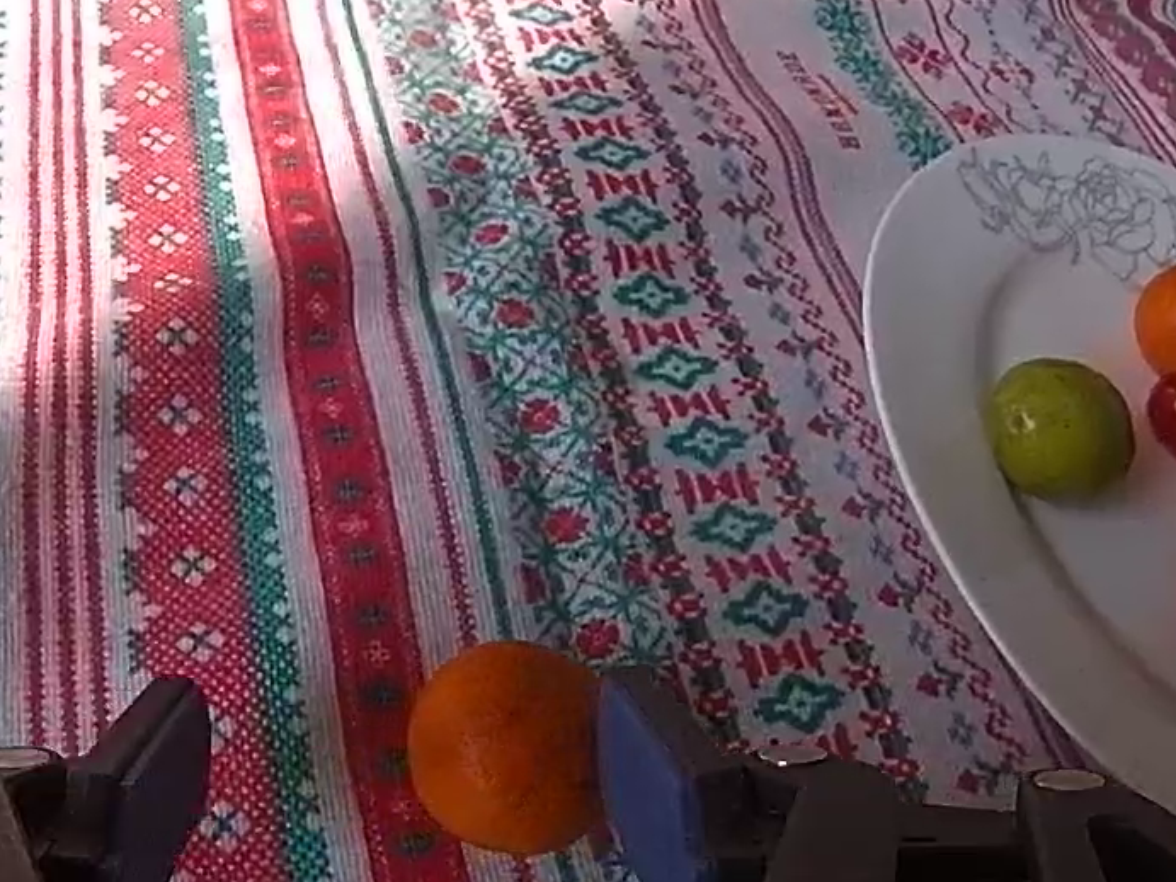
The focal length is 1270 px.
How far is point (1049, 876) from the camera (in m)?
0.076
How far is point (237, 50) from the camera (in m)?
0.279
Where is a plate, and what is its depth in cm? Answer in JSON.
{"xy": [1023, 246], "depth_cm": 27.3}
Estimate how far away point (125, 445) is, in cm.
21.1
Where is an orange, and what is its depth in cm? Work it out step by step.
Location: (504, 722)
Edges: (499, 643), (505, 852)
Span in pixels = sqrt((505 - 499)**2 + (852 - 643)**2) = 209 px
True span ~ 2.9 cm
Distance = focal length * true span / span in pixels = 1270 * 2.9 / 209 = 17.6 cm
